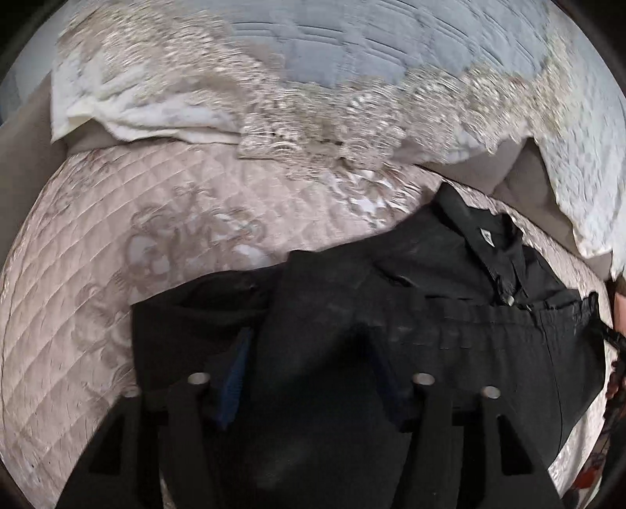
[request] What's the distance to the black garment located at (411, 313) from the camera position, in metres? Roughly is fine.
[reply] 0.14 m.
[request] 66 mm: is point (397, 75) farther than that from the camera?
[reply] Yes.
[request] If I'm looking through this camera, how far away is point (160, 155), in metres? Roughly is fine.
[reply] 0.18 m.
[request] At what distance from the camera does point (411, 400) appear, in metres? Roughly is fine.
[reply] 0.06 m.
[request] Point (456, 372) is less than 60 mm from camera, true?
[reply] No.
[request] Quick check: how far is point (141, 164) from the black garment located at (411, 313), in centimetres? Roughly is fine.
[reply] 26 cm.
